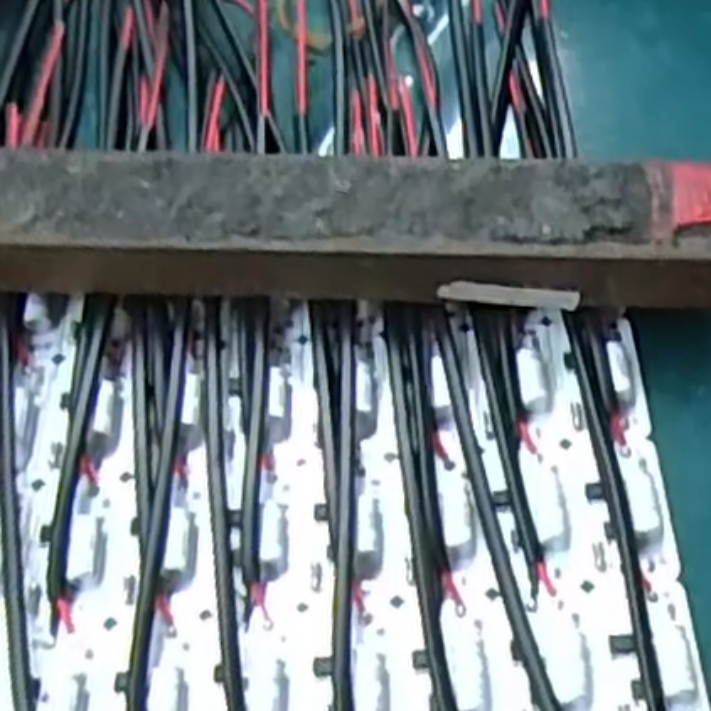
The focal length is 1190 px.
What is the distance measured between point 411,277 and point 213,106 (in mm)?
99

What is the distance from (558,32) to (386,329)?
119 millimetres

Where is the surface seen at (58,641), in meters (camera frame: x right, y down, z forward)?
(-0.061, 0.058, 0.249)

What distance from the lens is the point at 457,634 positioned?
242 mm

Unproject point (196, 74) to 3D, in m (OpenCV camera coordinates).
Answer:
(-0.046, -0.081, 0.345)

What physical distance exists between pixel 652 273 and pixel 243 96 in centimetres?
13.2

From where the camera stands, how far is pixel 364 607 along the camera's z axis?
0.813 feet

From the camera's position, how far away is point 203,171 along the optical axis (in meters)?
0.29

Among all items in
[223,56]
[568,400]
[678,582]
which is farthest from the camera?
[223,56]

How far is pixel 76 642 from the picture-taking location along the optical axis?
0.818ft

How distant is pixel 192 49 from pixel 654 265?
159mm

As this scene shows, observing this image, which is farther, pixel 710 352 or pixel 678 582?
pixel 710 352

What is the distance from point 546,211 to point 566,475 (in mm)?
61

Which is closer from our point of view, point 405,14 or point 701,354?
point 701,354

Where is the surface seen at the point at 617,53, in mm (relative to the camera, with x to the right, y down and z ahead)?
(76, -88, 341)

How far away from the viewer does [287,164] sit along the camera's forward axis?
0.29 meters

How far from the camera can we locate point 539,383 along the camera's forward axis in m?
0.27

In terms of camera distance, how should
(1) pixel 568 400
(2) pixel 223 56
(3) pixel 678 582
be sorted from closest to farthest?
(3) pixel 678 582, (1) pixel 568 400, (2) pixel 223 56

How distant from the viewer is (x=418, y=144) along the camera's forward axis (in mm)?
329

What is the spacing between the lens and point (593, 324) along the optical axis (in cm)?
27.7

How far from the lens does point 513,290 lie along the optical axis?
274mm

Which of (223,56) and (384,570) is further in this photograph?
(223,56)

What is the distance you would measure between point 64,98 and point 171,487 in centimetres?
14.0
